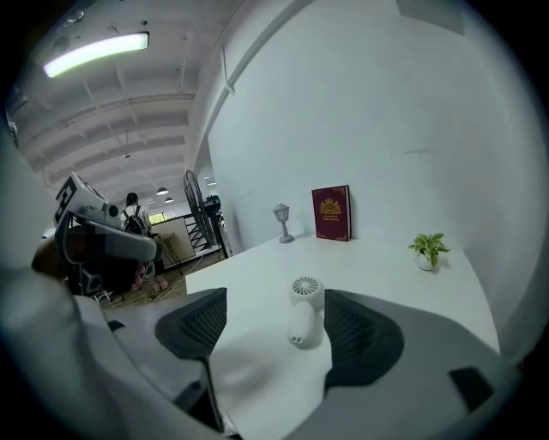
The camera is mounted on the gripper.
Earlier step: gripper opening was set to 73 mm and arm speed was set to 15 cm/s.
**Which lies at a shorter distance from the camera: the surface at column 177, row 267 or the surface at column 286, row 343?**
surface at column 286, row 343

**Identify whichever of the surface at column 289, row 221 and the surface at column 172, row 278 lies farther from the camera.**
surface at column 172, row 278

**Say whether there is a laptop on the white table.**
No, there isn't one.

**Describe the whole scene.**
A gripper with dark, ridged fingers reaches over a white table against a pale wall, with a small white handheld fan between the fingers. Farther back on the table are a small lamp-shaped ornament, a dark red book with gold decoration and a small potted plant. On the left, the room opens up to show a person, a large standing fan and a bright ceiling light.

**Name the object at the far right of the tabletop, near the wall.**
A small potted plant.

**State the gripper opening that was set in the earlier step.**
The gripper opening was set to 73 mm.

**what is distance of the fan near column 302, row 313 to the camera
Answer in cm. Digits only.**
19.1

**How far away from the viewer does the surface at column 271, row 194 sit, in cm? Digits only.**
84.8

